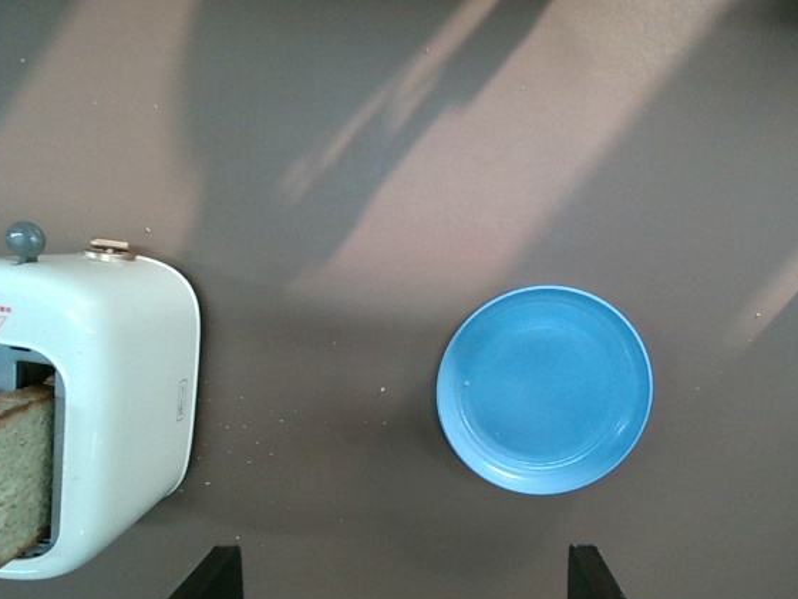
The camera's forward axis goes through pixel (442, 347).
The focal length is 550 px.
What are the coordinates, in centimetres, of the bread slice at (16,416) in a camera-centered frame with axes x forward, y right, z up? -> (34.1, -26.6, -4.3)
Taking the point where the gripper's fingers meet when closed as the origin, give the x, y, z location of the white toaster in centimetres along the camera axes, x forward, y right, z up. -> (20.2, -21.6, 8.1)
